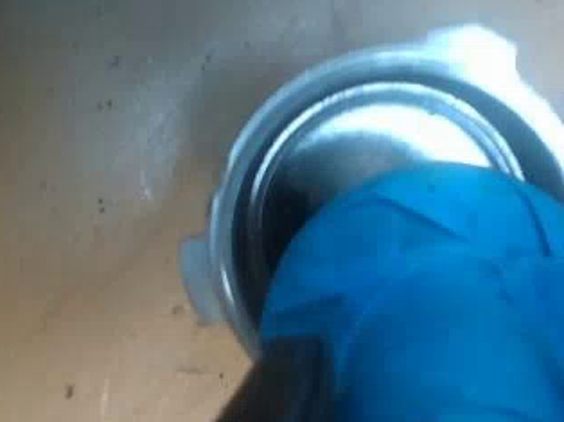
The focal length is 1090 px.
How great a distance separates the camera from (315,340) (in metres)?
0.12

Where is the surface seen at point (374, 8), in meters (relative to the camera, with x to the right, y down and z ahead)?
(0.017, -0.038, 0.200)

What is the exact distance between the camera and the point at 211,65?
0.20 m

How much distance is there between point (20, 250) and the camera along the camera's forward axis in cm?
19.4

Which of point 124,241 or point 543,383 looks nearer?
point 543,383

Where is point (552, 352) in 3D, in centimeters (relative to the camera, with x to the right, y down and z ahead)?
(2.8, 1.5, 11.2)

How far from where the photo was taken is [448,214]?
13.8cm

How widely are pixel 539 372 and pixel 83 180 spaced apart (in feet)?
0.37

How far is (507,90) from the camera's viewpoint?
164 mm

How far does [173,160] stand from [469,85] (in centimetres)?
5.9

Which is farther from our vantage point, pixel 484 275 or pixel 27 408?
pixel 27 408

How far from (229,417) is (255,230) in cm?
7.3

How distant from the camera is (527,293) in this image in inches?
4.99

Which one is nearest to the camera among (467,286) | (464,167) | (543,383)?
(543,383)

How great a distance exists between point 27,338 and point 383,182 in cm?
8.0

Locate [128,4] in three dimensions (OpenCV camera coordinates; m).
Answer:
(-0.027, -0.036, 0.194)

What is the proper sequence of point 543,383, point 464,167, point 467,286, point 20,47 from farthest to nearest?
1. point 20,47
2. point 464,167
3. point 467,286
4. point 543,383

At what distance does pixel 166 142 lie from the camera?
0.644 ft

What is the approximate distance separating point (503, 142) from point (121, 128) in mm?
69

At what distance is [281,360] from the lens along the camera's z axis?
11.1cm

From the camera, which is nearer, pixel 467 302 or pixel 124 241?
pixel 467 302

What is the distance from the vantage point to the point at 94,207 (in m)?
0.20
